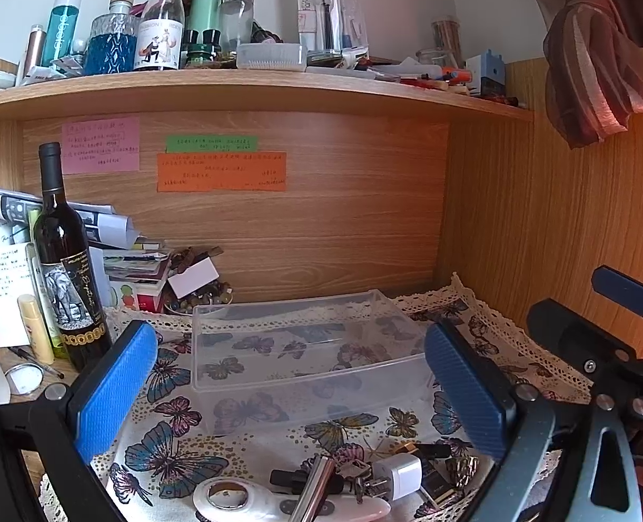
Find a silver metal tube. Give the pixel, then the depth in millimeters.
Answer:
(305, 507), 188 millimeters

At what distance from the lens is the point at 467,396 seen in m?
0.080

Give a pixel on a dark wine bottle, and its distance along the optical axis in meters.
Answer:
[68,270], 0.277 meters

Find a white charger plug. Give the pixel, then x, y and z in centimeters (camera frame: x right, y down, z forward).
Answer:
(399, 473), at (6.6, 17.1, 21.4)

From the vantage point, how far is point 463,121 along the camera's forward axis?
19.52 inches

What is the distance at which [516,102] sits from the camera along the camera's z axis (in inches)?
13.70

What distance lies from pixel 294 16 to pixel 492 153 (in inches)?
15.86

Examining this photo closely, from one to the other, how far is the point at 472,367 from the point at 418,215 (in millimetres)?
549

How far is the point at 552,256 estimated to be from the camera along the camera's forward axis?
0.366 metres

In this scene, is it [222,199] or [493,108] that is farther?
[222,199]

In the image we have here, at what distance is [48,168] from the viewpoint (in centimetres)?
24.6

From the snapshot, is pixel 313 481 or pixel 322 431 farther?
pixel 322 431

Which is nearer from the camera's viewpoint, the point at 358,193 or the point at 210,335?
the point at 210,335

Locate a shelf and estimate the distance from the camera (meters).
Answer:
[239, 86], 0.261 meters

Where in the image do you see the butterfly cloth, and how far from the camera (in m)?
[170, 423], 0.277 m

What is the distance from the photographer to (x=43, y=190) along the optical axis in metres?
0.253

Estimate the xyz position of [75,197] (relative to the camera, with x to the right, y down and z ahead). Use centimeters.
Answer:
(-39.7, -9.5, 40.7)

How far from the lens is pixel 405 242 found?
0.611 metres

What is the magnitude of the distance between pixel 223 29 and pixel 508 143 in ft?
1.449

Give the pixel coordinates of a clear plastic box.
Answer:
(307, 354)

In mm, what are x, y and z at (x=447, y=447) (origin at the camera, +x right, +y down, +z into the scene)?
(130, 190, 272)

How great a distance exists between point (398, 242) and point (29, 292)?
0.620 meters

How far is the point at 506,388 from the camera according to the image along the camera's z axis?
70mm
